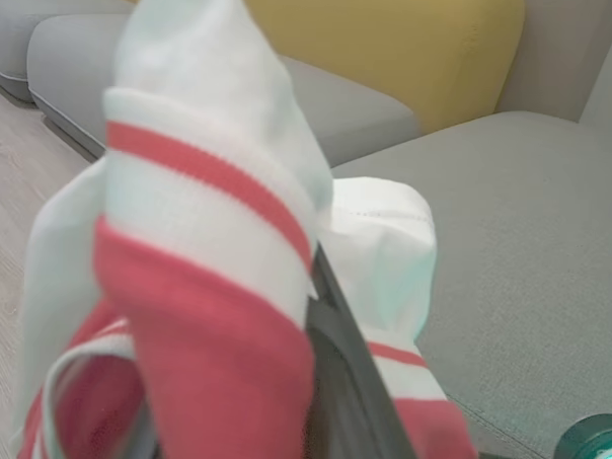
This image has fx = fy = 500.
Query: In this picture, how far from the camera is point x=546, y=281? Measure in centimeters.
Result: The camera sees point x=546, y=281 at a depth of 58.7 cm.
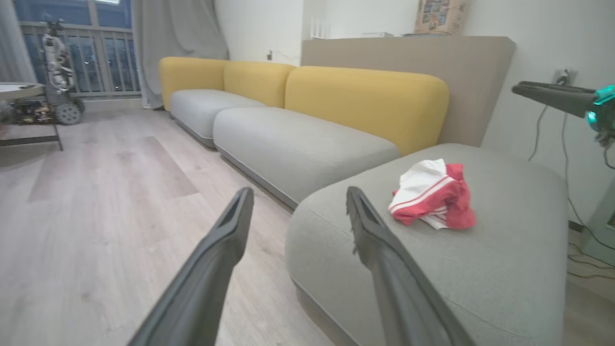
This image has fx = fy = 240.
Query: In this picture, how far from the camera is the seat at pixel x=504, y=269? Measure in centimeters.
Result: The camera sees the seat at pixel x=504, y=269 at a depth of 40.5 cm.
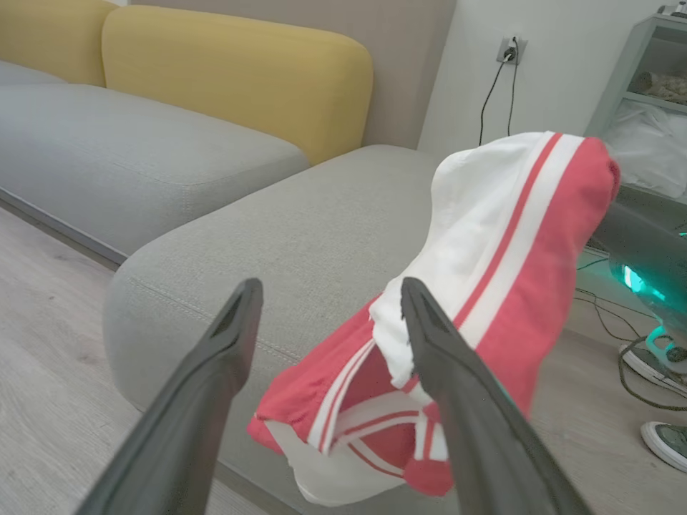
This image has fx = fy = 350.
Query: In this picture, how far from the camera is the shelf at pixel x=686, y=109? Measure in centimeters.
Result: The camera sees the shelf at pixel x=686, y=109 at a depth of 97.0 cm.
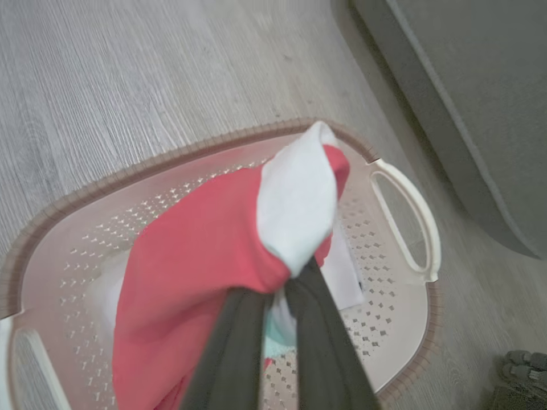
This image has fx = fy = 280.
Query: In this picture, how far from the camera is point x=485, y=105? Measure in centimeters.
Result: The camera sees point x=485, y=105 at a depth of 27.5 cm.
